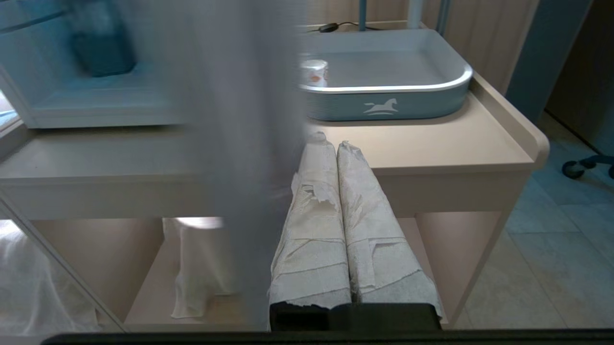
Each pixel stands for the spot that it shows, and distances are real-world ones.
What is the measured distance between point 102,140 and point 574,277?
1.65 m

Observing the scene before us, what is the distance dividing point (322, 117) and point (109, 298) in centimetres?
67.5

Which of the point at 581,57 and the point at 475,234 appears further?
the point at 581,57

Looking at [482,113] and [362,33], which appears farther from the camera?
[362,33]

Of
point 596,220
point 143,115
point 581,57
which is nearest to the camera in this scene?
point 143,115

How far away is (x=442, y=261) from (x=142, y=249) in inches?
32.01

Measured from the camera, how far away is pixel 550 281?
4.011 feet

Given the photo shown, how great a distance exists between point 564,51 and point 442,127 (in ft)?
5.51

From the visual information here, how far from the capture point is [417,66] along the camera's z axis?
2.306 feet

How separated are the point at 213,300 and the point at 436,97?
2.361 ft

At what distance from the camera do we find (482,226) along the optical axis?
57.5cm

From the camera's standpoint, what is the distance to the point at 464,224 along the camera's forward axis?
649mm

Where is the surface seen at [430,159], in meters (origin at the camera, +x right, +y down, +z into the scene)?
(0.175, -0.020, 0.444)

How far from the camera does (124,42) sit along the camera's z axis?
60.5 cm

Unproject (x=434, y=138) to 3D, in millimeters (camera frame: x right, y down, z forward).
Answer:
(197, -54, 484)

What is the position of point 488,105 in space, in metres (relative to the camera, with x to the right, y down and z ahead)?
(0.310, -0.118, 0.535)

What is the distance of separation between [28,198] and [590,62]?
2.53 m

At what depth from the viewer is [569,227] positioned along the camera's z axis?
1.40 metres

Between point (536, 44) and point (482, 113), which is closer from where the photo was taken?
point (482, 113)

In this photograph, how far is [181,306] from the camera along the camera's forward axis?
809 millimetres

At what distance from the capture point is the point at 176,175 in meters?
0.45

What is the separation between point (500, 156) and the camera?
1.453 ft

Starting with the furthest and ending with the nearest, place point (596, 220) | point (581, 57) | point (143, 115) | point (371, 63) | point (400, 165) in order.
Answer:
1. point (581, 57)
2. point (596, 220)
3. point (371, 63)
4. point (143, 115)
5. point (400, 165)
